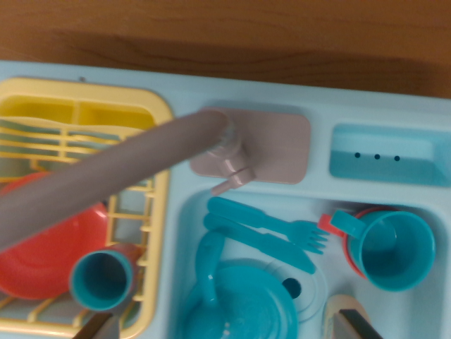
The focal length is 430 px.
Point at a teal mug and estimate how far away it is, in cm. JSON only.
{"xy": [390, 244], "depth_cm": 35.2}
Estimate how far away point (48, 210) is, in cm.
14.3
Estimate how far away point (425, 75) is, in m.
0.410
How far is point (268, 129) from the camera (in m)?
0.297
